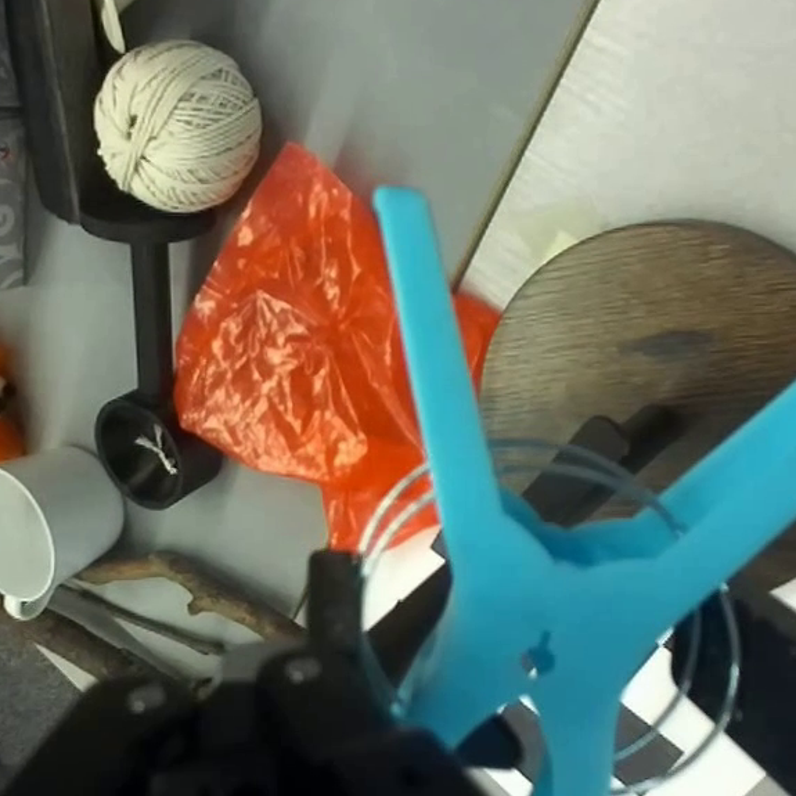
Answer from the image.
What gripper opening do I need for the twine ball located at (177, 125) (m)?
0.083 meters

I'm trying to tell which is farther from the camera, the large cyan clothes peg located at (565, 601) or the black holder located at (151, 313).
the black holder

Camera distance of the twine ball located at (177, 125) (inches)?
18.8 inches

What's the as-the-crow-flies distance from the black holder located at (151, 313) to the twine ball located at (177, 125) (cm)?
11.3 centimeters

